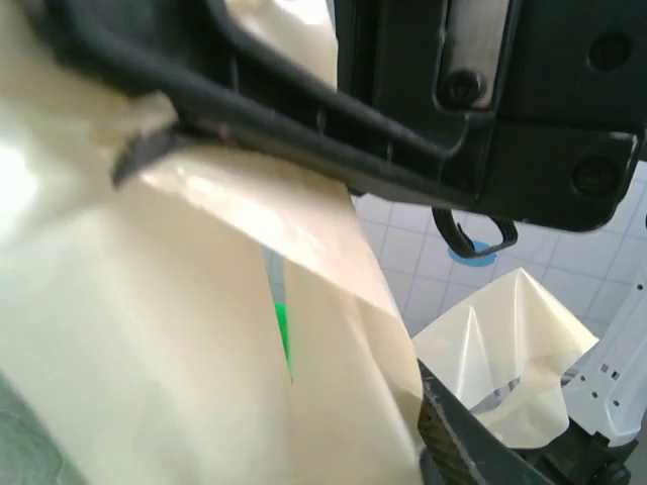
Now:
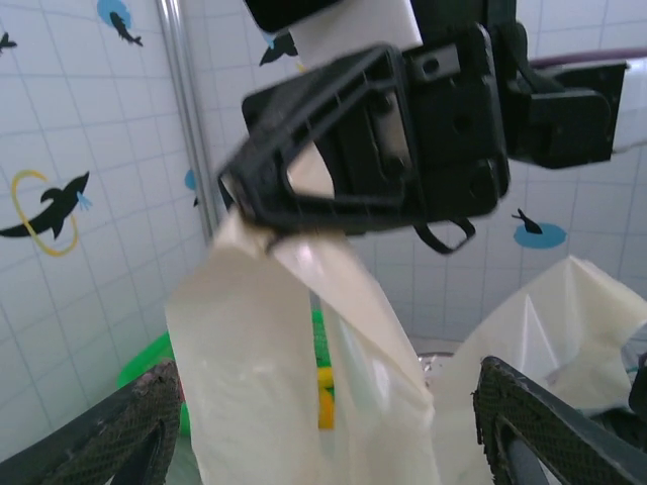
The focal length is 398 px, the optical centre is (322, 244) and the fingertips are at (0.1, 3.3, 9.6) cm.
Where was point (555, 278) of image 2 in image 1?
[503, 290]
